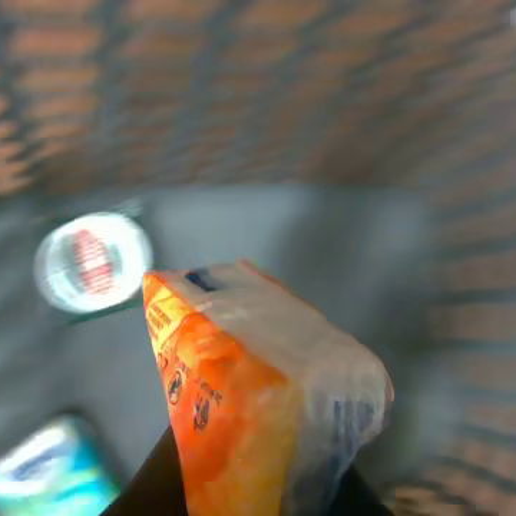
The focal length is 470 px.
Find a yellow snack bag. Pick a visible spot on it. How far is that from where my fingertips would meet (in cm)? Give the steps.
Where the fingertips would meet: pixel (233, 423), depth ≈ 9.5 cm
Yellow snack bag: pixel (281, 392), depth ≈ 5.8 cm
Ahead = object depth - fingertip depth = 5.8 - 9.5 = -3.7 cm
Right of the fingertips ≈ 0.6 cm
Down from the fingertips ≈ -1.7 cm
Straight-line distance = sqrt(ahead^2 + right^2 + down^2) = sqrt((-3.7)^2 + 0.6^2 + (-1.7)^2) = 4.1 cm
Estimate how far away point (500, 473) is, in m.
0.299
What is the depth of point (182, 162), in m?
0.274
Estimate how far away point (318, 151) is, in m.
0.285
